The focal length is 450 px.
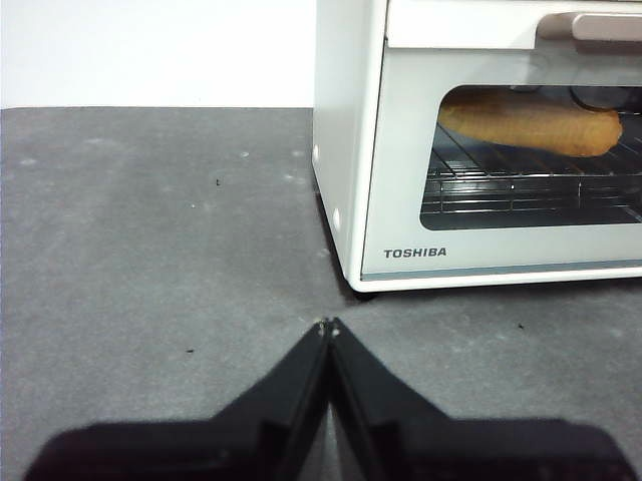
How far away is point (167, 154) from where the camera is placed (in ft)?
1.77

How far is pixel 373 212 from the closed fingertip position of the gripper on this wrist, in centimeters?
15.3

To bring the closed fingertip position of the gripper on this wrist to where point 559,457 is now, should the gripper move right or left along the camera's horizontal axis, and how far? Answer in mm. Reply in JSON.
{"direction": "right", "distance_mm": 25}

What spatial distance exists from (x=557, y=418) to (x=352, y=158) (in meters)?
0.18

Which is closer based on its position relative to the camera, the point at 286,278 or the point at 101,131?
the point at 286,278

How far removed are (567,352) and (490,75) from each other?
18.3 cm

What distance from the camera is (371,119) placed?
0.24m

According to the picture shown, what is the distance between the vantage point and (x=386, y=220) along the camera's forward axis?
27.1 cm

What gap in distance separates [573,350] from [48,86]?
72.6 cm

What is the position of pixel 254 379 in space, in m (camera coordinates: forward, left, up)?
(0.266, 0.043, -0.081)

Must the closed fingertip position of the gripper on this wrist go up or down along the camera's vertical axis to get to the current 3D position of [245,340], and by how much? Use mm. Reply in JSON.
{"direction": "down", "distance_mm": 34}

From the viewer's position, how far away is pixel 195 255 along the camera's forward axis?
0.37m

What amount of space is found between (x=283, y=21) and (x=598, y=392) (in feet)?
1.98

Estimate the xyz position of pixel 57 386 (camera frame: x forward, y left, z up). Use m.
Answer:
(0.256, 0.152, -0.082)

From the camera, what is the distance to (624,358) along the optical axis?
29.1 cm

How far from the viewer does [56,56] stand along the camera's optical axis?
0.64 m

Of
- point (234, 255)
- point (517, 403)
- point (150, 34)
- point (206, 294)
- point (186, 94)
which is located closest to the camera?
point (517, 403)

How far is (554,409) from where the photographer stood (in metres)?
0.26

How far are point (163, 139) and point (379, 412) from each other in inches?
22.37

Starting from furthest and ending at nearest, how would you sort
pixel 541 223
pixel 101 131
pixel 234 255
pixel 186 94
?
pixel 186 94
pixel 101 131
pixel 234 255
pixel 541 223

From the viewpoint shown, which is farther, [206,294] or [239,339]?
[206,294]

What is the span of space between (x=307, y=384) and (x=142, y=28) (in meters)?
0.68

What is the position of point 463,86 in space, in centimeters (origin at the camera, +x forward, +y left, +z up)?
(24.3, -7.2, 8.2)

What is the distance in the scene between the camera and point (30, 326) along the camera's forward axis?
0.967ft

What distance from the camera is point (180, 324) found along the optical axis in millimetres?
301

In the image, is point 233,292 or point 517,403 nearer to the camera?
point 517,403

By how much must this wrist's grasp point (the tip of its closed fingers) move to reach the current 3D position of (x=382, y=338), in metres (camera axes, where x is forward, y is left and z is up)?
(0.175, -0.034, -0.034)
